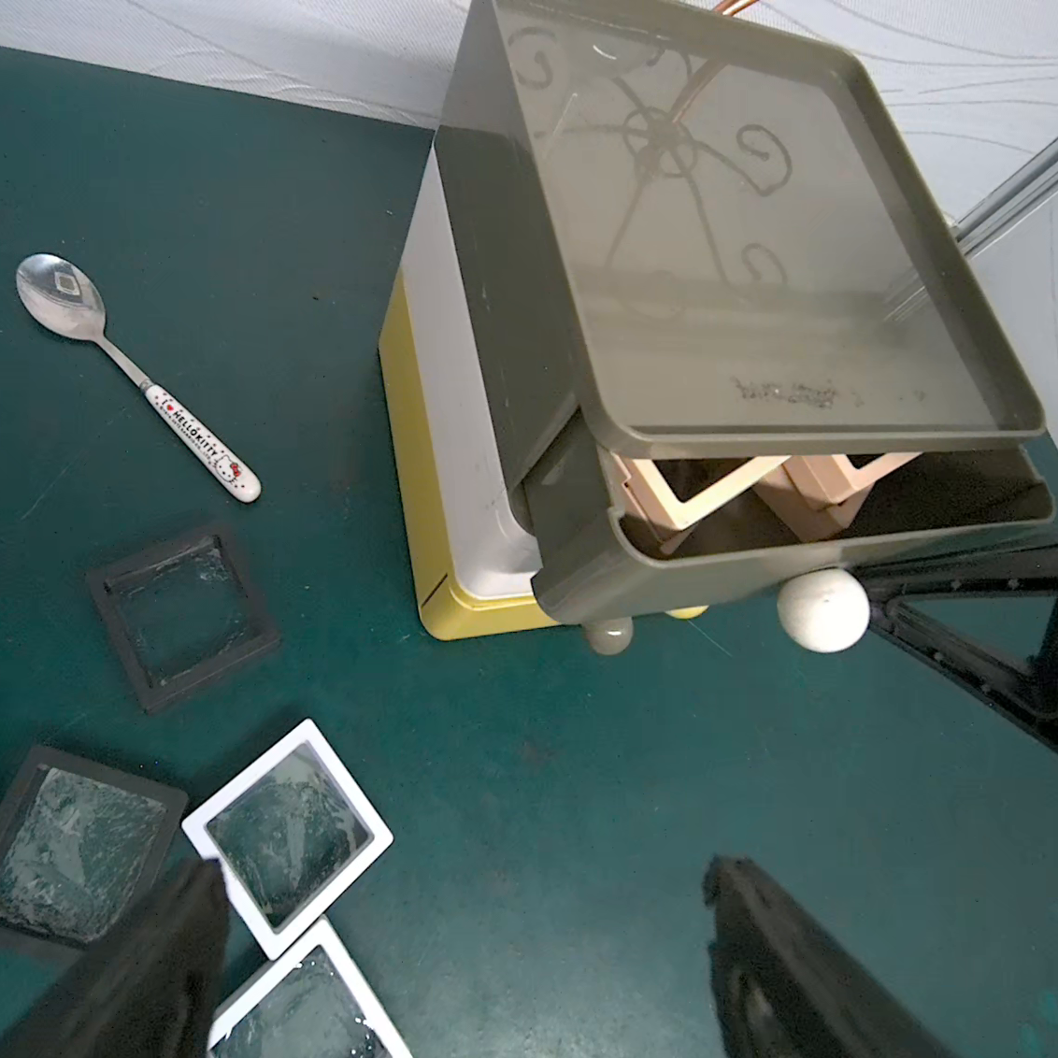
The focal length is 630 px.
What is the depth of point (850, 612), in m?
0.224
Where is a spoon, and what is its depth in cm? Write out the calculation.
Pixel: (57, 290)
Edge pixels: (23, 260), (258, 494)
Size in the image = sqrt((258 - 23)^2 + (494 - 260)^2) = 332 px
Real size ≈ 17.5 cm
Depth = focal length * real size / size in the image = 630 * 17.5 / 332 = 33.2 cm
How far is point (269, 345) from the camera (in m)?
0.389
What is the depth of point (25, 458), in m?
0.322
